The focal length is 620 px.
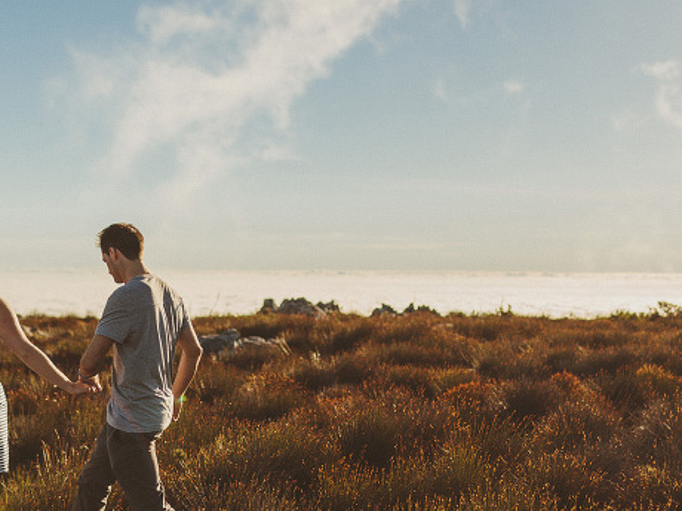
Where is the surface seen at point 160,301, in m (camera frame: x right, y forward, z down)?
(-1.10, 3.76, 0.29)

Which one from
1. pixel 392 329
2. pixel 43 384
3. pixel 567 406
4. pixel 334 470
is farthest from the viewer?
pixel 392 329

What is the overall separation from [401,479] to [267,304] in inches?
716

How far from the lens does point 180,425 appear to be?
6.41 m

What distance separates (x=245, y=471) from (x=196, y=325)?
13.3m

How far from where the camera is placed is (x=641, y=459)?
5866 mm

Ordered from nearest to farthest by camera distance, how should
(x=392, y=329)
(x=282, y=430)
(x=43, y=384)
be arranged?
(x=282, y=430) → (x=43, y=384) → (x=392, y=329)

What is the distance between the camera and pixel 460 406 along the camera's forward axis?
757cm

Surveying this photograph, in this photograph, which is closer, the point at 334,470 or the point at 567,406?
the point at 334,470

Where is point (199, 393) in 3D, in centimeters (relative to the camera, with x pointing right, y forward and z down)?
(-204, 881, 200)

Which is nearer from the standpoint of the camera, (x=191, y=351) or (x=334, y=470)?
(x=191, y=351)

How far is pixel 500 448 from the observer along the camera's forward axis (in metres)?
6.08

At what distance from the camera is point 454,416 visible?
22.1ft

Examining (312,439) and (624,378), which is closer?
(312,439)

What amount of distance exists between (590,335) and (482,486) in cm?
1072

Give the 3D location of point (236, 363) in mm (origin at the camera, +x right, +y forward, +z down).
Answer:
(-1957, 11473, 2044)

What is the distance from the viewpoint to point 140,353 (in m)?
3.61

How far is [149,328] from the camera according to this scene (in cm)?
364

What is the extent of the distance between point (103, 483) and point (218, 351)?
347 inches

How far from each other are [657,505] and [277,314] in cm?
1503

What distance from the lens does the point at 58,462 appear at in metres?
5.43

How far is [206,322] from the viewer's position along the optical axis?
18584mm

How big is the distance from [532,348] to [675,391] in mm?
3479
